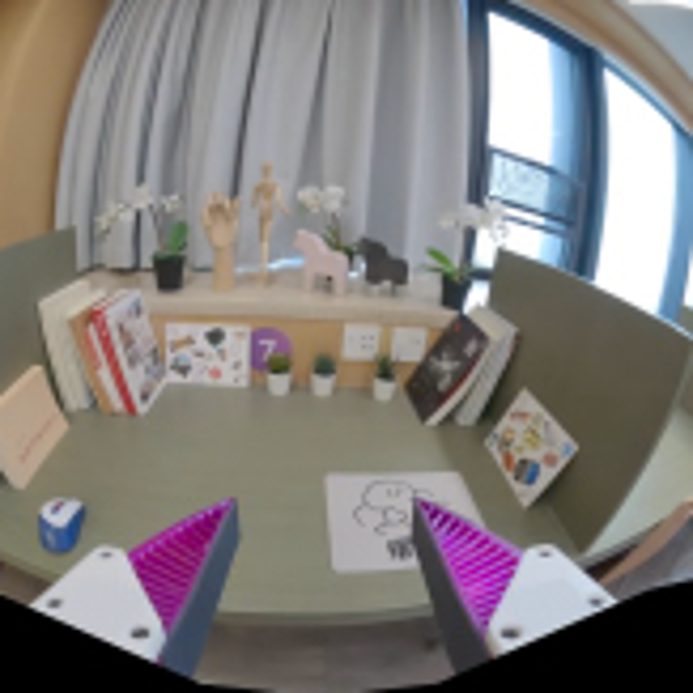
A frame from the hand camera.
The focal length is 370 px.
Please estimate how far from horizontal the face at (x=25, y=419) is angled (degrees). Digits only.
79

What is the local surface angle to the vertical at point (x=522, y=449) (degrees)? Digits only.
20

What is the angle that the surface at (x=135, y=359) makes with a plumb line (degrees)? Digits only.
12

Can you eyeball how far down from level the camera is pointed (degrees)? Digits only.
23

